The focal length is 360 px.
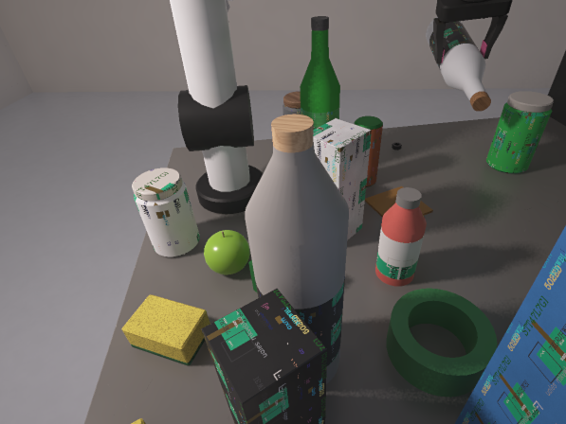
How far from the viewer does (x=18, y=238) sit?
1.717 m

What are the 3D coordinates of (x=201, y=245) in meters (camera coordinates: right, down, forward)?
(-0.141, 0.058, 0.620)

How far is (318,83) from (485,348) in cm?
48.3

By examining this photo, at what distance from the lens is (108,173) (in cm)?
214.9

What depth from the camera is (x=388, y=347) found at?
0.438m

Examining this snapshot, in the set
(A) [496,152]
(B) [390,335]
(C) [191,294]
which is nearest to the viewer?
(B) [390,335]

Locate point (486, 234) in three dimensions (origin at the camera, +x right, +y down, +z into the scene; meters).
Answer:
(0.344, 0.038, 0.596)

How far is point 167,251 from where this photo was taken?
1.926ft

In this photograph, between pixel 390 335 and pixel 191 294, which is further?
pixel 191 294

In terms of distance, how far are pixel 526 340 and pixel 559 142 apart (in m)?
0.783

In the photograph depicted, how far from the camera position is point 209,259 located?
1.746ft

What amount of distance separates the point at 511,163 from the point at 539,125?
0.279 feet

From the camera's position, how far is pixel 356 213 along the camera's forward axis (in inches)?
23.23

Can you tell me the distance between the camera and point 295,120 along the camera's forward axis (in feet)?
0.845

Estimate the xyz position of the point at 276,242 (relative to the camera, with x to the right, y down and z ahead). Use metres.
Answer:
(-0.005, 0.023, 0.272)

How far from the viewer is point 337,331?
37.2cm

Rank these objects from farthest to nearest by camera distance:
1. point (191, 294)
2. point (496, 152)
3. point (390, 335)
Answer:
point (496, 152), point (191, 294), point (390, 335)

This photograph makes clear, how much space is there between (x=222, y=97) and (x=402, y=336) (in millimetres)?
439

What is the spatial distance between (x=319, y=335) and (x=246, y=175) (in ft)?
1.328

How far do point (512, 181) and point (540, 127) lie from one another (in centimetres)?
11.1

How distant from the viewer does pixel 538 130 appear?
667mm

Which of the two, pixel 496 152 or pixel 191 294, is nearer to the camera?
pixel 191 294
